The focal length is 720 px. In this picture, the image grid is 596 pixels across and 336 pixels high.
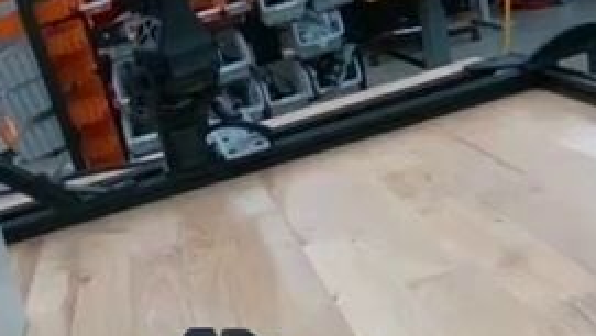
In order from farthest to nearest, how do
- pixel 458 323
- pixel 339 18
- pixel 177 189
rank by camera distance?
pixel 339 18, pixel 177 189, pixel 458 323

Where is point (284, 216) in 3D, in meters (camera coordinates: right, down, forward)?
(-0.014, 0.043, 0.646)

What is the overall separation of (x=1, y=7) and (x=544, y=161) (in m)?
2.641

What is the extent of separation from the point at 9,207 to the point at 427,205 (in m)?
0.469

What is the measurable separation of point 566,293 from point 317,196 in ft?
0.880

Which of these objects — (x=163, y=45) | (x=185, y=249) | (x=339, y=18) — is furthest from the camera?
(x=339, y=18)

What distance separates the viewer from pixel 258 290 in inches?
20.66

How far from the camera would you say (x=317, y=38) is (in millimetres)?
2687

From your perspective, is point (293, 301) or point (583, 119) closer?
point (293, 301)

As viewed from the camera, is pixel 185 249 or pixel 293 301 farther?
pixel 185 249

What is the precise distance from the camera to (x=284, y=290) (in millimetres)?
517

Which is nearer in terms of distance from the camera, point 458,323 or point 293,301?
point 458,323

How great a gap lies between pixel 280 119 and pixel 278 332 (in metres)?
0.453

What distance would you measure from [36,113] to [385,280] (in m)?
2.860

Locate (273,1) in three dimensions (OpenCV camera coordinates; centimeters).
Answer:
(-10.2, -60.1, 268.1)

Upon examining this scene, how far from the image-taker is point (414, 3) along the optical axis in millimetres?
3192

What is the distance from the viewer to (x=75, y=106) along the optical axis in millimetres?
2958

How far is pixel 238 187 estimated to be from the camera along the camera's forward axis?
2.459ft

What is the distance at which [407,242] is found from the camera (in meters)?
0.550

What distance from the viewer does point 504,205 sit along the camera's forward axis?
57.6cm

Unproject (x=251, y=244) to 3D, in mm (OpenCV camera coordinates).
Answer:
(-40, 65, 604)

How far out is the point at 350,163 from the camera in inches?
29.00

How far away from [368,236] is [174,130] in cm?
27.6
